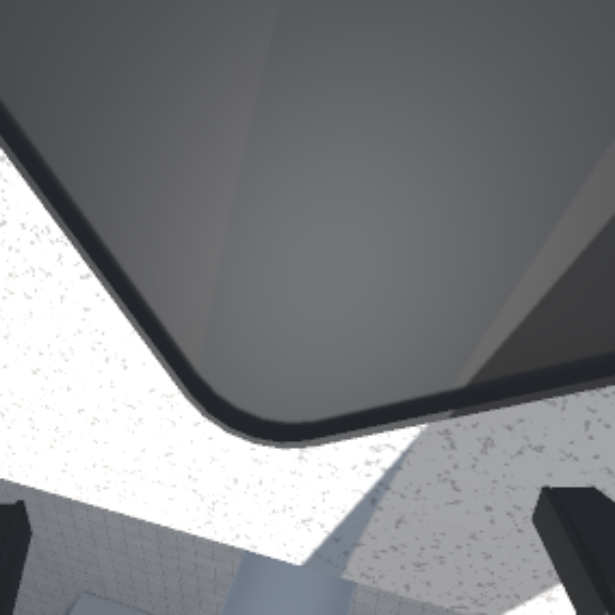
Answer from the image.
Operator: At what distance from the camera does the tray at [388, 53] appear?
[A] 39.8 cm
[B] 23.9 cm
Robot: [B] 23.9 cm
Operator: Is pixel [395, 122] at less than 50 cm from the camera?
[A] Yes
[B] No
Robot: [A] Yes
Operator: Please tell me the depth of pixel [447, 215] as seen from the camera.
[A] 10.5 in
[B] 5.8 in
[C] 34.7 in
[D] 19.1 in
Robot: [A] 10.5 in
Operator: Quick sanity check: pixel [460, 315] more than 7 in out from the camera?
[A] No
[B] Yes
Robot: [B] Yes
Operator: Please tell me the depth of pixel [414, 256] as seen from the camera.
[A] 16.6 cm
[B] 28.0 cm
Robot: [B] 28.0 cm
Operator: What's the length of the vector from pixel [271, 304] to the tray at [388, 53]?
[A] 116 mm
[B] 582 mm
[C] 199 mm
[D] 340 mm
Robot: [A] 116 mm
